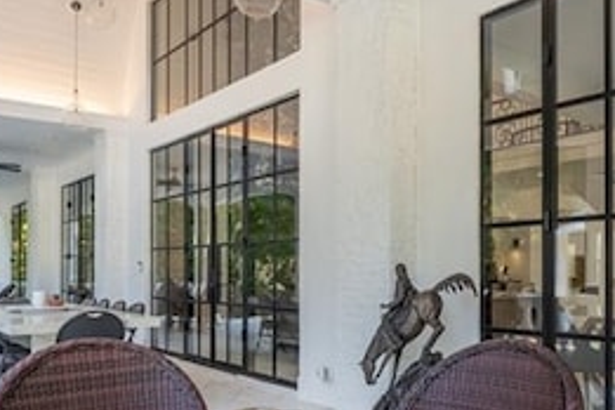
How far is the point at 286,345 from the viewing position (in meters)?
6.19

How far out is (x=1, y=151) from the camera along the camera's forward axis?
39.2ft

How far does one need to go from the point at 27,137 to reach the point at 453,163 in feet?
26.5

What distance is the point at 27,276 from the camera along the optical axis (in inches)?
550

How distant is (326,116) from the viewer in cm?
581

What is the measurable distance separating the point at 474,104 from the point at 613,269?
4.96 ft

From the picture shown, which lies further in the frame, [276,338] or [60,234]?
[60,234]

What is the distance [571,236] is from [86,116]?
24.4ft

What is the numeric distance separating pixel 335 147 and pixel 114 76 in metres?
5.62

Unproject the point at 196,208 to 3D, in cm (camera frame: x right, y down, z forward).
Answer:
(-129, 9, 799)

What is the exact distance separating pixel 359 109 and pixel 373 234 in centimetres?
97

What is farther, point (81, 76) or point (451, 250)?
point (81, 76)

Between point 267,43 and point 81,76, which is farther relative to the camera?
point 81,76

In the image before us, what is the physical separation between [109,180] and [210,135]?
2.44 m

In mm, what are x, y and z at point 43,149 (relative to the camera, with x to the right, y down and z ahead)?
(-4366, -840, 11595)

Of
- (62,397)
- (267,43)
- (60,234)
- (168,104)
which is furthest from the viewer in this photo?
(60,234)

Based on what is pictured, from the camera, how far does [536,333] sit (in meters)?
3.77

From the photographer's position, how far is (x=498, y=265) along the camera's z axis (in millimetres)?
4069

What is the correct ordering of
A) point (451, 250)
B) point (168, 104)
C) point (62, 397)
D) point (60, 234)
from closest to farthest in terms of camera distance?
1. point (62, 397)
2. point (451, 250)
3. point (168, 104)
4. point (60, 234)

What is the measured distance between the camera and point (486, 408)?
183 cm

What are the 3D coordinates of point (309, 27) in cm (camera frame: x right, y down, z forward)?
(7, -157, 608)

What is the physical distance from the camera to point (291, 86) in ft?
21.0

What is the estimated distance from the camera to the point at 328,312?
5.46 m
